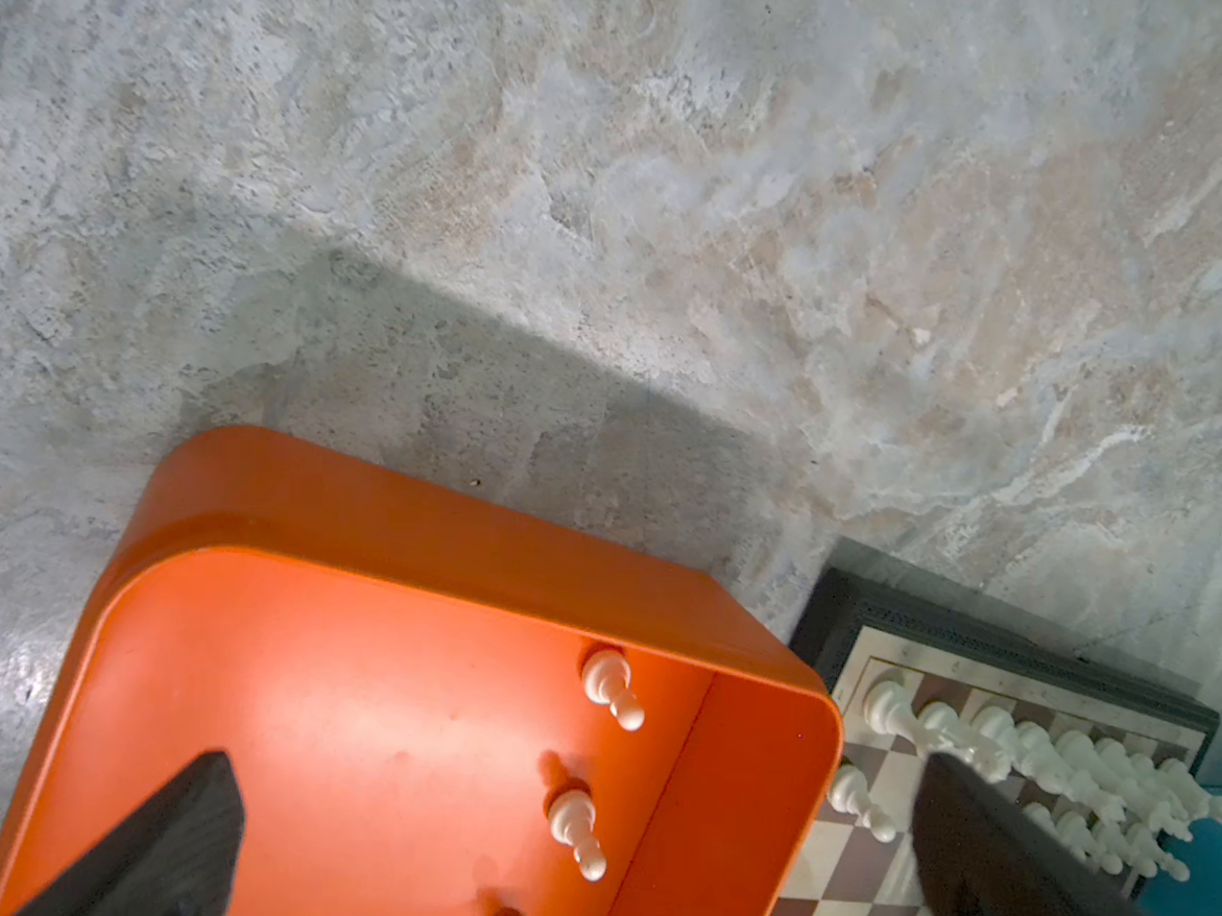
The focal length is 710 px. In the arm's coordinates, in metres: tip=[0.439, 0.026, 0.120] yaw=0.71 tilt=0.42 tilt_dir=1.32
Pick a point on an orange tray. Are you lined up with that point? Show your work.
Orange tray: at (335, 619)
Spot straight below the gripper: (442, 517)
Offset right in the image ≈ -0.027 m
Offset up in the image ≈ -0.030 m
Image right, in the arm's axes = (cos(yaw), sin(yaw)) = (cos(0.71), sin(0.71)) = (0.758, 0.652)
Image up, in the arm's axes = (-sin(yaw), cos(yaw)) = (-0.652, 0.758)
Move = offset right × image right + offset up × image up = -0.027 × (0.758, 0.652) + (-0.030) × (-0.652, 0.758) = (-0.001, -0.040) m
Goal = tip + move = (0.439, 0.026) + (-0.001, -0.040) = (0.438, -0.014) m
Distance to move = √((-0.001)² + (-0.040)²) = 0.040 m
Lined up (within 0.02 m)? 0.040 ≥ 0.02, so no
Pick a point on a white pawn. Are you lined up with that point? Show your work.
White pawn: at (572, 815)
Spot straight below the gripper: (442, 517)
Offset right in the image ≈ 0.040 m
Offset up in the image ≈ -0.107 m
Image right, in the arm's axes = (cos(yaw), sin(yaw)) = (cos(0.71), sin(0.71)) = (0.758, 0.652)
Image up, in the arm's axes = (-sin(yaw), cos(yaw)) = (-0.652, 0.758)
Move = offset right × image right + offset up × image up = 0.040 × (0.758, 0.652) + (-0.107) × (-0.652, 0.758) = (0.100, -0.055) m
Goal = tip + move = (0.439, 0.026) + (0.100, -0.055) = (0.539, -0.029) m
Distance to move = √(0.100² + (-0.055)²) = 0.114 m
Lined up (within 0.02 m)? 0.114 ≥ 0.02, so no
